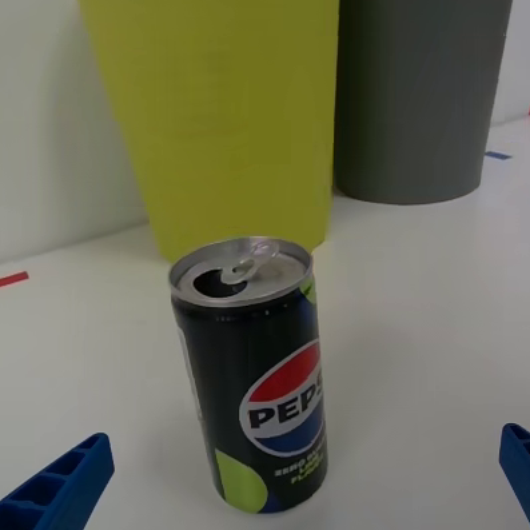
Q: How wide do my fingers need to spread to hold the can at pixel (252, 379) (centimeters)? No need to be exact.
A: 5 cm
Q: How long is the can at pixel (252, 379) in reality (centimeters)? No need to be exact.
A: 11 cm
Q: What depth would a depth sensor at the camera report for the can at pixel (252, 379) (centimeters)? No need to be exact.
A: 18 cm
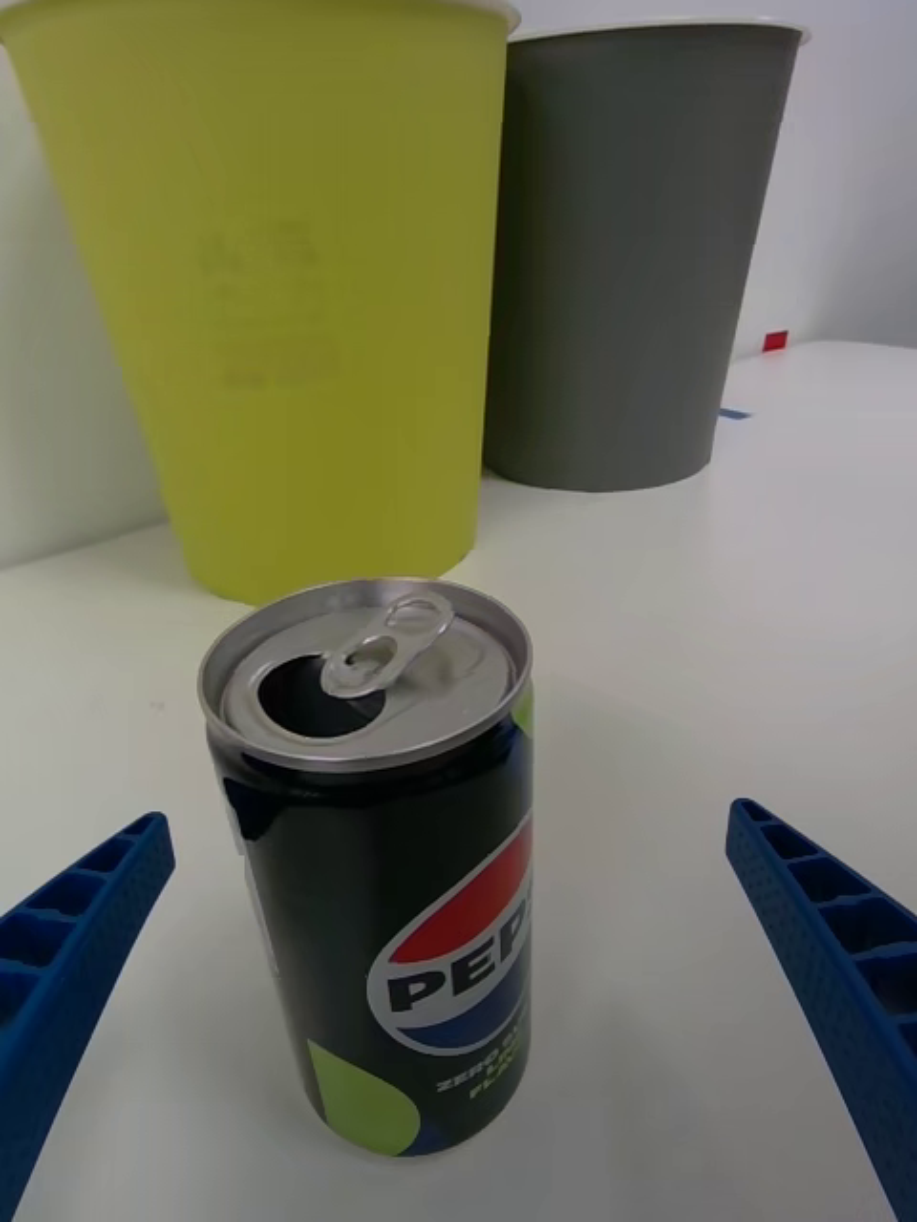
Q: What depth would a depth sensor at the camera report for the can at pixel (383, 860) (centimeters)? No need to be exact.
A: 11 cm
